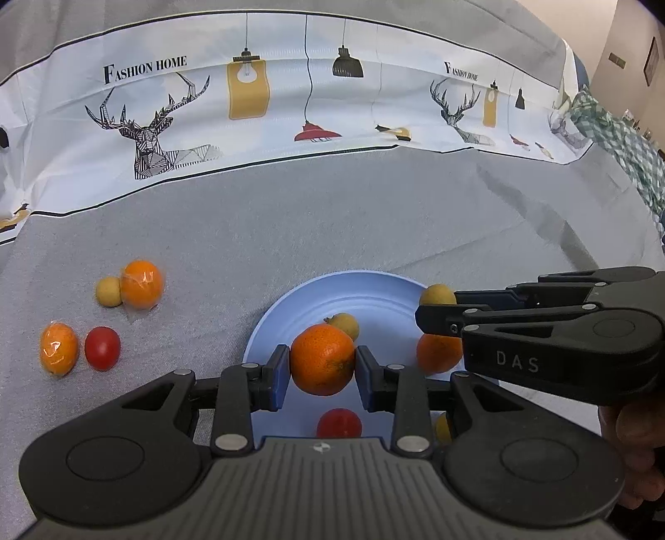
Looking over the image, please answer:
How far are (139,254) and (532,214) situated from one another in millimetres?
554

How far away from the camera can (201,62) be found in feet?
1.131

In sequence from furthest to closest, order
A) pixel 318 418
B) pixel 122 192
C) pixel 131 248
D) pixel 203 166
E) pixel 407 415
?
pixel 203 166, pixel 122 192, pixel 131 248, pixel 318 418, pixel 407 415

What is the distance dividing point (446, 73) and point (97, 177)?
663 mm

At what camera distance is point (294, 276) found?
278mm

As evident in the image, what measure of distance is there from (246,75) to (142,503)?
49.5cm

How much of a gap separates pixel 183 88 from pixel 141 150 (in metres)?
0.110

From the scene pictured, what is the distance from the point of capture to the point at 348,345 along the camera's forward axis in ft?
0.484

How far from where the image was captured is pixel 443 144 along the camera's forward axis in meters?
0.520

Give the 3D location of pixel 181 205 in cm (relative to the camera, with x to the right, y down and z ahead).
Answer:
(-15.8, -7.9, 30.6)

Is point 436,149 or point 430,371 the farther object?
point 436,149

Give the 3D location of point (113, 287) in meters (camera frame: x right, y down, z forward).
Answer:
(-0.174, 0.008, 0.211)

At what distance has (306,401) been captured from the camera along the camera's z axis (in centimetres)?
20.7

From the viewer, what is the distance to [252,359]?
0.658 ft

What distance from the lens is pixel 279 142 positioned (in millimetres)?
420

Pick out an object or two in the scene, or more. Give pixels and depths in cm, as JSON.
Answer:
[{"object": "wrapped orange", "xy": [141, 285], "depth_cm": 20.9}, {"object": "small yellow fruit", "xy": [108, 292], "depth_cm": 21.0}, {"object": "printed white cloth", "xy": [291, 104], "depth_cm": 43.2}, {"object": "red tomato", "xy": [102, 348], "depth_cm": 17.9}, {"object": "blue plate", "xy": [362, 293], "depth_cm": 26.4}]

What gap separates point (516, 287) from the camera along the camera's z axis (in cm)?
16.6

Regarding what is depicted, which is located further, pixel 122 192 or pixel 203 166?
pixel 203 166
